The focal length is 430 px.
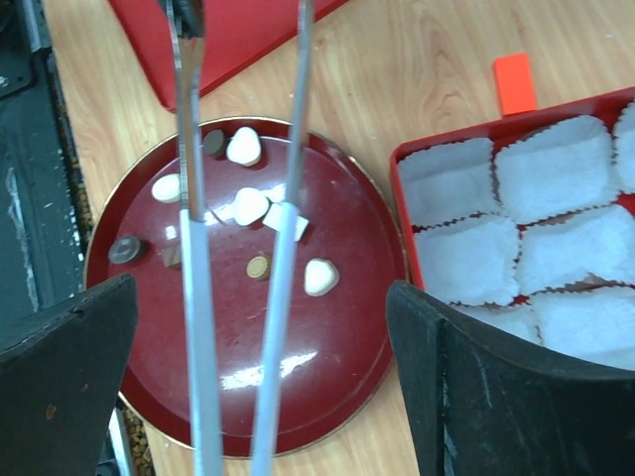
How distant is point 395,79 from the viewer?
0.393 meters

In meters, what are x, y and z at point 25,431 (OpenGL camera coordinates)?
(-0.058, -0.038, -0.078)

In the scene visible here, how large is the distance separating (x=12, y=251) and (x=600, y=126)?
1.868 feet

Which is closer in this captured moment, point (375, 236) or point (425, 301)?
point (425, 301)

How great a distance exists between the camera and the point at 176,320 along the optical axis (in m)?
0.399

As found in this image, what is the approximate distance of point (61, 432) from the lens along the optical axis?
92 millimetres

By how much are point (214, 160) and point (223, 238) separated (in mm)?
77

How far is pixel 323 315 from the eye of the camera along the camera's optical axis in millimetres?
382

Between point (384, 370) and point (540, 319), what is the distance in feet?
0.417

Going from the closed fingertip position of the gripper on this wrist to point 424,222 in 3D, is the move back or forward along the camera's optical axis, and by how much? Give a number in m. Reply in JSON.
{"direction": "forward", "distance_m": 0.220}

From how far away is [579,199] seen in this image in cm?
35.3

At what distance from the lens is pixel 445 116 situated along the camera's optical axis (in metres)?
0.385

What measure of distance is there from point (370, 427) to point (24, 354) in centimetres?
34.0

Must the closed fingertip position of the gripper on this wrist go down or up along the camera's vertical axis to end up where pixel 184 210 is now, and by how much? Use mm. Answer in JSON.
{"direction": "up", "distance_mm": 29}

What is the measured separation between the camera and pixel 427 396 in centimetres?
10.9

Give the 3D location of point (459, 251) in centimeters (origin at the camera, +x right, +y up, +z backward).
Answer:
(11.8, -1.1, -36.9)

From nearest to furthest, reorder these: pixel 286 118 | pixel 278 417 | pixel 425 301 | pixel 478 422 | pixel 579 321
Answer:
pixel 478 422 → pixel 425 301 → pixel 579 321 → pixel 278 417 → pixel 286 118

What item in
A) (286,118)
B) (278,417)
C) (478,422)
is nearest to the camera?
(478,422)

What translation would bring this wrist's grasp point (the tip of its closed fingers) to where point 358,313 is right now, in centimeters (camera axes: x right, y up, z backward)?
(5.5, -4.9, -23.0)

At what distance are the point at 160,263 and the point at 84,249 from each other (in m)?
0.097

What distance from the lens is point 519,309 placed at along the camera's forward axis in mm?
345

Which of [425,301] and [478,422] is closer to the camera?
[478,422]

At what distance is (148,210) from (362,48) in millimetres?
259

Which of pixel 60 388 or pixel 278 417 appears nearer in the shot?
pixel 60 388

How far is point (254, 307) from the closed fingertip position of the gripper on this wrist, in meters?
0.249

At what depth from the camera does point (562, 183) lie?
1.184 ft

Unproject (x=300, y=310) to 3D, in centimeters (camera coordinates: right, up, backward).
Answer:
(-1.7, -6.6, -38.5)
